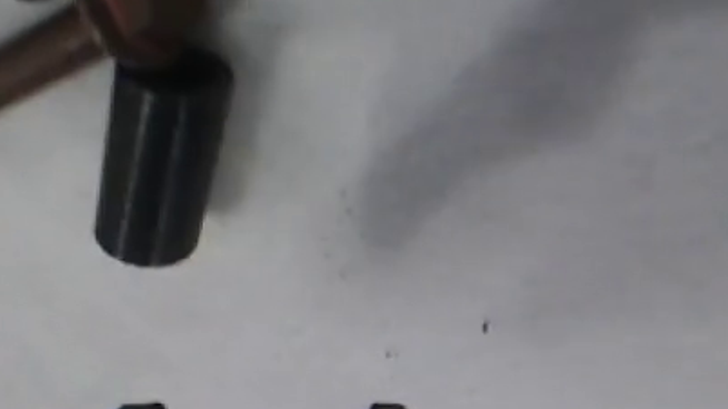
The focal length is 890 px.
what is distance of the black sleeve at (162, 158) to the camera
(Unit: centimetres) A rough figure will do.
13

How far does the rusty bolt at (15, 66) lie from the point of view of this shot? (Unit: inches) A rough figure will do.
5

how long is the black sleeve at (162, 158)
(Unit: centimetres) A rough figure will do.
3

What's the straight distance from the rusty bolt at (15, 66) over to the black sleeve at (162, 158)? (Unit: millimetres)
27

